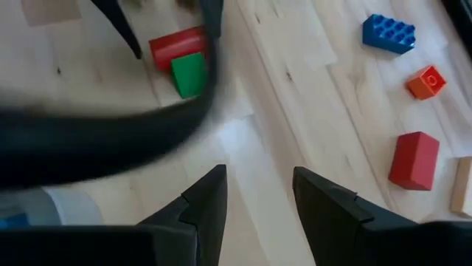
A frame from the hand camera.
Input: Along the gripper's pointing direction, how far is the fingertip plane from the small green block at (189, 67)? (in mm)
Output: 143
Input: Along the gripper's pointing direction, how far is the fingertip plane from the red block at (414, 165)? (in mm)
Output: 137
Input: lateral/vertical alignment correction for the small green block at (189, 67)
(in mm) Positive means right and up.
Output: -61, +35
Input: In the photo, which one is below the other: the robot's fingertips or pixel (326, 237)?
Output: pixel (326, 237)
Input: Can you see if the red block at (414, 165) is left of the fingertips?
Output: no
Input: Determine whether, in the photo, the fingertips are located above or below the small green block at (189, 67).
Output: below
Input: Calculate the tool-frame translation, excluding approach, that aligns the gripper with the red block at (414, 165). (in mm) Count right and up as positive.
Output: +179, -69
